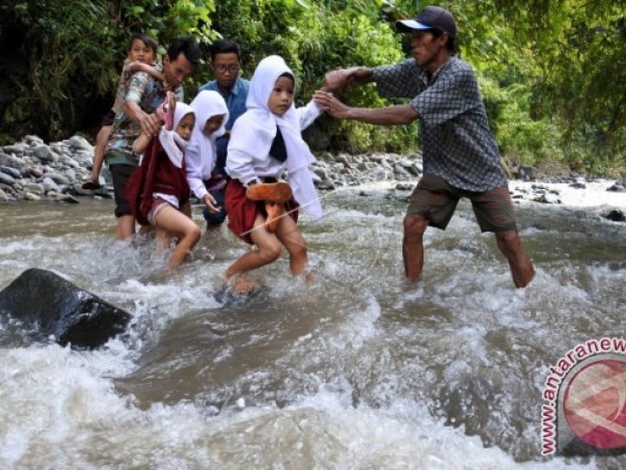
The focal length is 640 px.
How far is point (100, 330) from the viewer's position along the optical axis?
3240mm

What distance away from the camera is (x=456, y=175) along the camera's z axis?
4.09 metres

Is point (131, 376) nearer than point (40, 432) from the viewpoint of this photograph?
No

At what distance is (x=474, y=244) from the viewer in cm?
603

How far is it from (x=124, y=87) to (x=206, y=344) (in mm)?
2459

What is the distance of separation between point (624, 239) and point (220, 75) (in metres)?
4.78

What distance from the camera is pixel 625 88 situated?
6.29 metres

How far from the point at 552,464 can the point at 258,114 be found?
2.54 m

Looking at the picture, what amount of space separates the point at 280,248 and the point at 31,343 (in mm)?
1499

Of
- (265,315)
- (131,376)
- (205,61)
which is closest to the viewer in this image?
(131,376)

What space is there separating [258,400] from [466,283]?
2241mm

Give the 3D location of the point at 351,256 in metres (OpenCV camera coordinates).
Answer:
(0.33, 0.18, 5.39)

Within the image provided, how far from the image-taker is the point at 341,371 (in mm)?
2928

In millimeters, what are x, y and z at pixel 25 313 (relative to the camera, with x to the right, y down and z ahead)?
(-1478, 402, 3312)

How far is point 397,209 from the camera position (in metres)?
8.57

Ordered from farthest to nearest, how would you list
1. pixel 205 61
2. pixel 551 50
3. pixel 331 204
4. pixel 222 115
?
pixel 205 61, pixel 331 204, pixel 551 50, pixel 222 115

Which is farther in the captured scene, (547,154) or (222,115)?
(547,154)

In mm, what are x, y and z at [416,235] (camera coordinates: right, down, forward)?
(690, 7, 4253)

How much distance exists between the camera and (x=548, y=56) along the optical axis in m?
7.34

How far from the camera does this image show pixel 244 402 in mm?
2650

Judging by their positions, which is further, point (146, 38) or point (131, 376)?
point (146, 38)

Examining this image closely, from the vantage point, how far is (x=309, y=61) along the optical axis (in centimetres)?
1500

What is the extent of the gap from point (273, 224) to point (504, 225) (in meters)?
1.48
